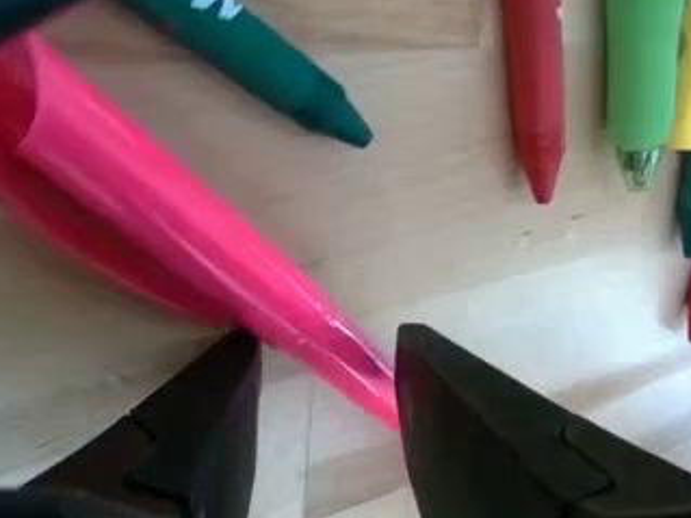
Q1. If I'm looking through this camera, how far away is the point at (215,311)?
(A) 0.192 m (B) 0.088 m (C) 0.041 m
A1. B

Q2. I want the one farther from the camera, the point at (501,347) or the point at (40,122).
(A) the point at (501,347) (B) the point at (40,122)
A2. A

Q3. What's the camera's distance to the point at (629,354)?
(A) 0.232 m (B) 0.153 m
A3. B

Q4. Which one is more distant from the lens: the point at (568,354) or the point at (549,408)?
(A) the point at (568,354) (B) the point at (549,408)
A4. A

